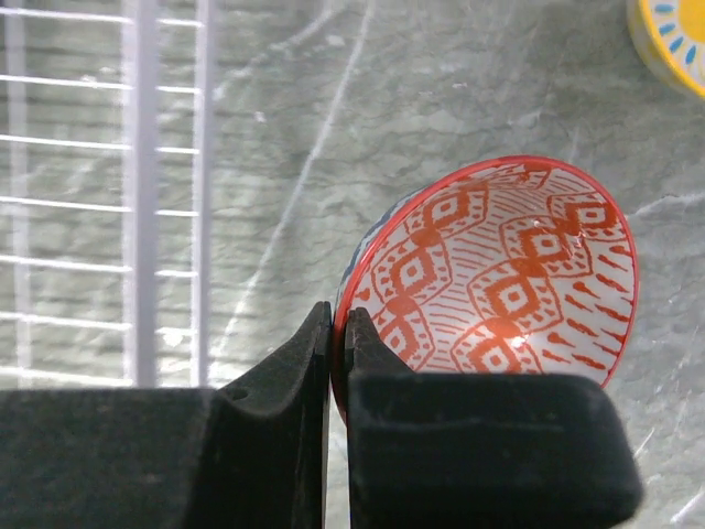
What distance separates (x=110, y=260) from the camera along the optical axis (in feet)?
0.778

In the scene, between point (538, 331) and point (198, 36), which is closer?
point (538, 331)

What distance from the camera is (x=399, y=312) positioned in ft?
0.557

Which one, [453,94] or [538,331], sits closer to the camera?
[538,331]

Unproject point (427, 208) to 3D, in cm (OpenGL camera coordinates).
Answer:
(2.5, 1.9, -16.1)

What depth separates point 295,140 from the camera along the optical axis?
226 mm

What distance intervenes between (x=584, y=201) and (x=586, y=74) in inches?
3.85

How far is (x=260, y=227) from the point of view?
232 millimetres

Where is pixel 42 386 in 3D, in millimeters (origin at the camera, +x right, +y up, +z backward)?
(-185, -72, -248)

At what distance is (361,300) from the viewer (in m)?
0.160

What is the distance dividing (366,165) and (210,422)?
0.204 meters

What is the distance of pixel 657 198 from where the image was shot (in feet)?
0.730

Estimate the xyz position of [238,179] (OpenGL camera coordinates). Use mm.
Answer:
(-65, 44, -229)

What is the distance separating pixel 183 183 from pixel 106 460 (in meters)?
0.222

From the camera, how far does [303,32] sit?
0.219 meters

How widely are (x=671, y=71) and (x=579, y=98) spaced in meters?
0.054

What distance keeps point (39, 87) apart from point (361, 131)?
173mm

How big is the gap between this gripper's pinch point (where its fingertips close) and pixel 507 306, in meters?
0.072

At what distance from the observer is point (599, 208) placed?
0.522 ft

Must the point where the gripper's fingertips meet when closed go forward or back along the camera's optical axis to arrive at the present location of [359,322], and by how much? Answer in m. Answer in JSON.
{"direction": "back", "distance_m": 0.026}

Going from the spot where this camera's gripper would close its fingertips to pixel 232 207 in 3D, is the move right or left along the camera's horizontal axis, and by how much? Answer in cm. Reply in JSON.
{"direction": "left", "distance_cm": 6.5}

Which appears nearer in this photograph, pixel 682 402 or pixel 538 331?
pixel 538 331

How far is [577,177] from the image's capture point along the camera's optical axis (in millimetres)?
147

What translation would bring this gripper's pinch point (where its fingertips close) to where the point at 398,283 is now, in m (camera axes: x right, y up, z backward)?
(0.017, 0.008, -0.018)

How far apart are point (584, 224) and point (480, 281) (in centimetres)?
4.5
